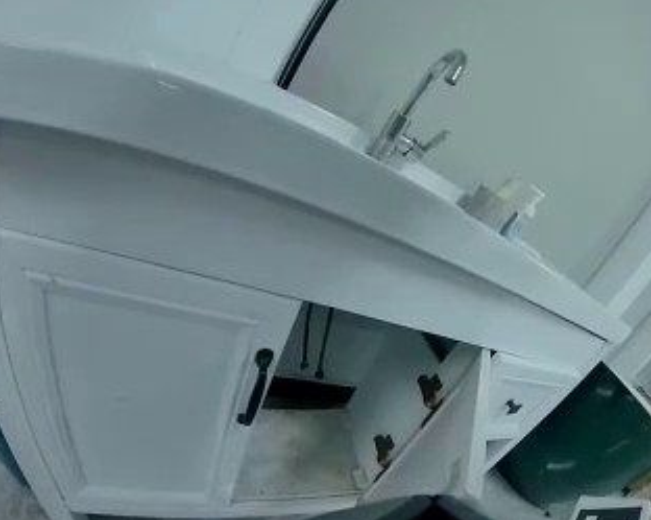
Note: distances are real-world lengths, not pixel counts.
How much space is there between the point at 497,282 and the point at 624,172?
4.239ft

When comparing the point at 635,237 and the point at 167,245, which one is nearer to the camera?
the point at 167,245

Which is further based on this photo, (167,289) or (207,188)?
(167,289)

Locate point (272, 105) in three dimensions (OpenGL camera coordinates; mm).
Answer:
(-106, 285, -608)

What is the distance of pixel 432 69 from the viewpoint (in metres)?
0.591

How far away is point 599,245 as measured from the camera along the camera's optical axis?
113.4 centimetres

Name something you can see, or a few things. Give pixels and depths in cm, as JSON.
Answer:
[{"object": "white vanity", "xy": [151, 316], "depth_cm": 29.6}, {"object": "dark green bin", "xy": [589, 439], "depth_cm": 60.5}, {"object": "black handle", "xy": [255, 402], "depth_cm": 33.9}]

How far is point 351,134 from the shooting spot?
692 mm

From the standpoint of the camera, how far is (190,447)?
38.4cm

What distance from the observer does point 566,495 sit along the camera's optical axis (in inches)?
26.55

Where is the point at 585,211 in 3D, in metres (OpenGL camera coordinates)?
(1.030, 0.265, -1.039)

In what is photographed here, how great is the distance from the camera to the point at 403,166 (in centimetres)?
72.1

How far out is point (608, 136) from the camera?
89.2cm

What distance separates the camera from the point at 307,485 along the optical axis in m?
0.545

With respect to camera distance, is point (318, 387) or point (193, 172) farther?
point (318, 387)

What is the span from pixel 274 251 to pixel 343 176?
0.294ft

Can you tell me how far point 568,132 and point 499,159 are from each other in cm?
30.0

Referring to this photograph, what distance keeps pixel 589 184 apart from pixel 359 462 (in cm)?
128.9
